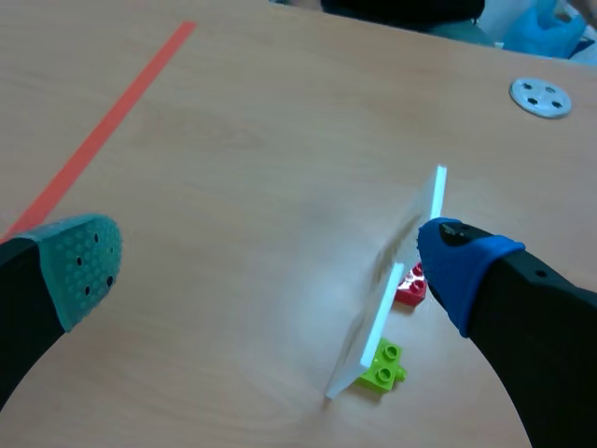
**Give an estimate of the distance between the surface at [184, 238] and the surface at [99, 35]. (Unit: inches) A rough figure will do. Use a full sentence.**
A string stretched from the surface at [184, 238] to the surface at [99, 35] would measure 13 inches.

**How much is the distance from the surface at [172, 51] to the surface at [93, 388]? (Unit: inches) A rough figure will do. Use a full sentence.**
The distance separating the surface at [172, 51] and the surface at [93, 388] is roughly 15 inches.

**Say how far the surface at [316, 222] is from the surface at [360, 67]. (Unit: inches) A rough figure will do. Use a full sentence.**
The distance of the surface at [316, 222] from the surface at [360, 67] is about 9 inches.

